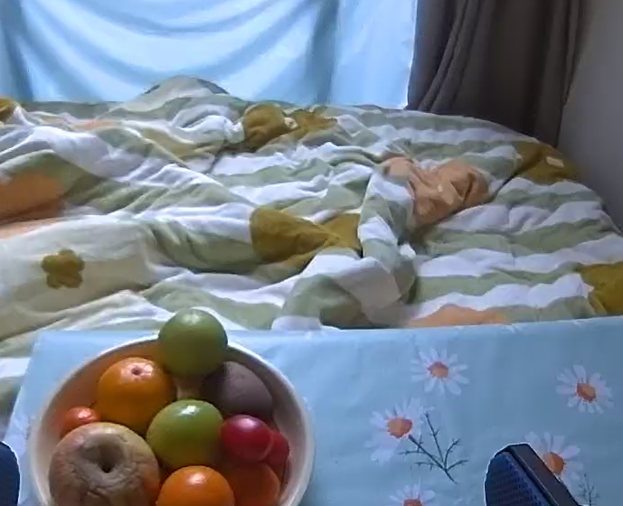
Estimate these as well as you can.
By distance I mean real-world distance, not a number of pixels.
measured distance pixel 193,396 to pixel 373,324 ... 16.3in.
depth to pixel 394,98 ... 67.7in.
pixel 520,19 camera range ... 56.2in.
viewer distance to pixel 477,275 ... 35.6in.
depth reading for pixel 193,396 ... 15.7in.
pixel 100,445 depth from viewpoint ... 12.1in.
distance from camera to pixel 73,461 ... 11.5in.
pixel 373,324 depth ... 30.4in.
